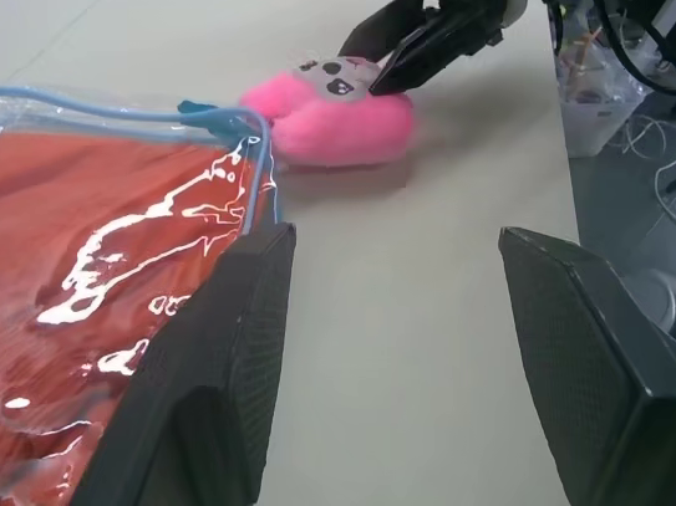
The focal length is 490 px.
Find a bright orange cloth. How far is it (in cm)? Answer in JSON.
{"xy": [96, 233], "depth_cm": 21.8}
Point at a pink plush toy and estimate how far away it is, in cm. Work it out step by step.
Position in the image: (325, 117)
Edge pixels: (265, 116), (410, 107)
Size in the image = √((410 - 265)² + (116 - 107)²) = 145 px
Physical size ≈ 8.6 cm
Depth = focal length · physical size / size in the image = 490 · 8.6 / 145 = 29.1 cm
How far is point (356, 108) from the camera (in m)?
0.281
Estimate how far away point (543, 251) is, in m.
0.082
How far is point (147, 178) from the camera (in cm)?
24.0
